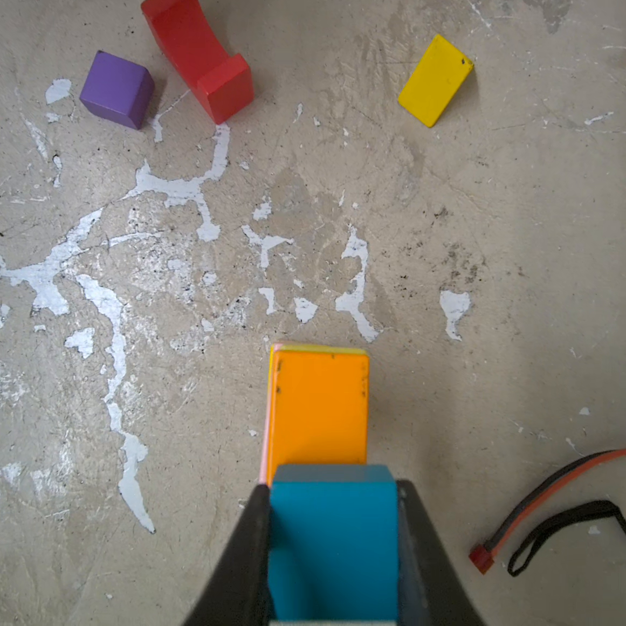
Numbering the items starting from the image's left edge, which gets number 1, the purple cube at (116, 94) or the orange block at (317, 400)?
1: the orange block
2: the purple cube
2: the purple cube
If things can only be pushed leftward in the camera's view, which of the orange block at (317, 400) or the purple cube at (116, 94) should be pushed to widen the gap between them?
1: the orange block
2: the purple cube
2: the purple cube
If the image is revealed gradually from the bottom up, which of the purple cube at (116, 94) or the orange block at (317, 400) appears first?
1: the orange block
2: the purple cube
1: the orange block
